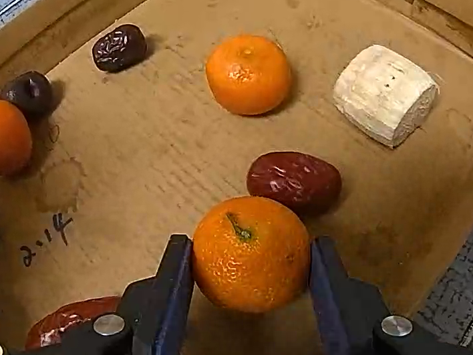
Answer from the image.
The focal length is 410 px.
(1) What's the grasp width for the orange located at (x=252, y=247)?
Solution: 3.1 centimetres
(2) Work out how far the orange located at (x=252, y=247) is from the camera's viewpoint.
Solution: 10.4 centimetres
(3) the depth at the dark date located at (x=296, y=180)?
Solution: 13.5 centimetres
